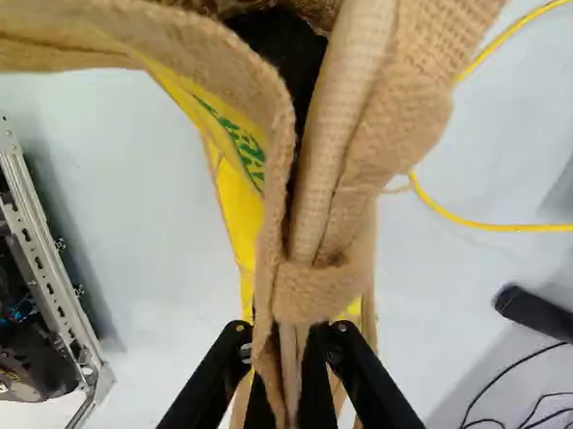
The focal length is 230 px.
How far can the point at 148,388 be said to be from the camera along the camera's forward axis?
1.886 ft

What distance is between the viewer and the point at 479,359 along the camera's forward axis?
526 millimetres

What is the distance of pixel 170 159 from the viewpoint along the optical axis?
15.74 inches

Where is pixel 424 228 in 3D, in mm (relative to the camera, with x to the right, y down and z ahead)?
(261, 27, 429)

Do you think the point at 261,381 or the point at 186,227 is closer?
the point at 261,381

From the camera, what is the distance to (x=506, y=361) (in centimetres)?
52.7

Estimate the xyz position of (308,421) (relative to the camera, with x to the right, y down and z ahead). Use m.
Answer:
(0.008, 0.076, 0.079)

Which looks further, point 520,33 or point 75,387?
point 75,387

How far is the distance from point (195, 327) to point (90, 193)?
1.118 ft

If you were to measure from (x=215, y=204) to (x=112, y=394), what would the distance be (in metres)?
0.632

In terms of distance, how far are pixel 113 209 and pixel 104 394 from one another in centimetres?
39.4

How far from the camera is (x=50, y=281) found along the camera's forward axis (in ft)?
1.281

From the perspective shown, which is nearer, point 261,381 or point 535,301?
point 261,381

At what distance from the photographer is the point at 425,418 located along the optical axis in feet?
1.946

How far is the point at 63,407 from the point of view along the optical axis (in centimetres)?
54.5

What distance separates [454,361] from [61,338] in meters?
0.847

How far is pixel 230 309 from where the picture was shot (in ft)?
1.620
